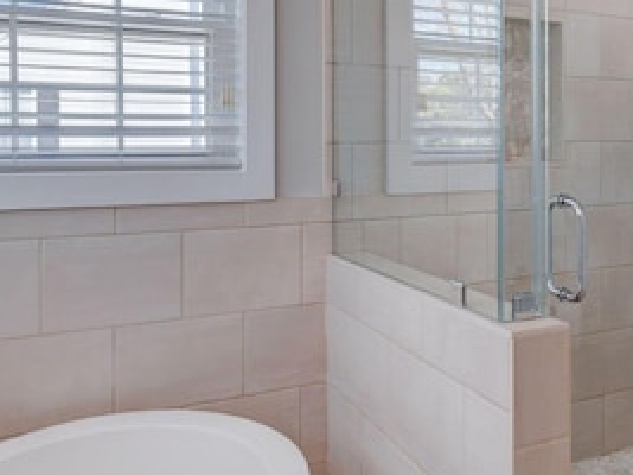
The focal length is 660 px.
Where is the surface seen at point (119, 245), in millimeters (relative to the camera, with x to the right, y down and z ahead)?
(-538, 9, 1961)

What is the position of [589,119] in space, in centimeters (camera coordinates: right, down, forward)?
(93, -40, 209)

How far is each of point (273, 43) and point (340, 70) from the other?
0.73ft

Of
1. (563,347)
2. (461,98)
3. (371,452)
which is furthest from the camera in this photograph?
(371,452)

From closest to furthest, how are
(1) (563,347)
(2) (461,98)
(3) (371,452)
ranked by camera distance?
(1) (563,347)
(2) (461,98)
(3) (371,452)

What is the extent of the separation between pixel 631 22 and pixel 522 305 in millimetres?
1401

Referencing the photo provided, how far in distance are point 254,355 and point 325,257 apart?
365mm

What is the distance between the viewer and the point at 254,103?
2.00 metres

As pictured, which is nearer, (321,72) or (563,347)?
(563,347)

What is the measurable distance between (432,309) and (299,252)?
70 cm

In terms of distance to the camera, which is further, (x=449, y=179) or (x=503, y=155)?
(x=449, y=179)

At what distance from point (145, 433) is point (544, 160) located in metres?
1.22

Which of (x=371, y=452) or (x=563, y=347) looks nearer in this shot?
(x=563, y=347)

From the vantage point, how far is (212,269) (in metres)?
2.05

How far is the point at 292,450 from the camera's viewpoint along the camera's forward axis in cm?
164

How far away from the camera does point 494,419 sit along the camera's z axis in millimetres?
1302

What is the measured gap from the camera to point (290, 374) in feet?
7.14

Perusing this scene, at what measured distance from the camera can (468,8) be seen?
4.83 ft

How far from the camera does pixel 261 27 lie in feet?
6.49

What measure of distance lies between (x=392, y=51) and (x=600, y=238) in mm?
1019

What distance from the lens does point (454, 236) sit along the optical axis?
5.20 feet

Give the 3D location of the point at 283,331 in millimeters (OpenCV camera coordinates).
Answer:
(-89, 281, 2152)

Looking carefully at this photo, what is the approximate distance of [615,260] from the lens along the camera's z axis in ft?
7.31
